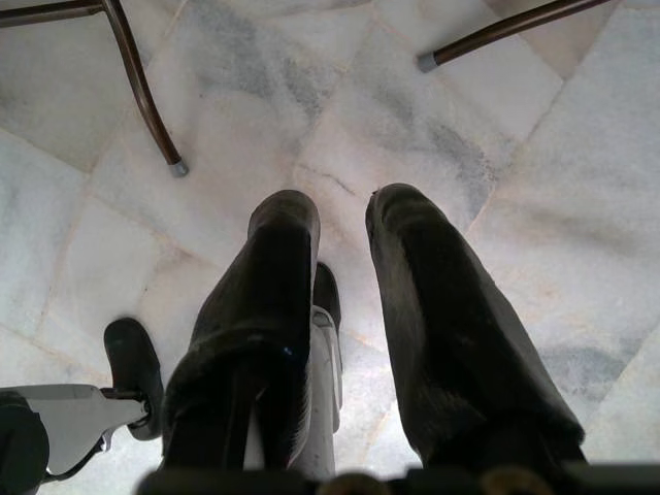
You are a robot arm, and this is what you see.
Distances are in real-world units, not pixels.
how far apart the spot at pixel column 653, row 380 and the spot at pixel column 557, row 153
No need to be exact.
0.39 m
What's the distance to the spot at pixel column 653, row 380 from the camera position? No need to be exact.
0.66 m
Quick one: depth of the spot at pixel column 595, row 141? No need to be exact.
0.64 m
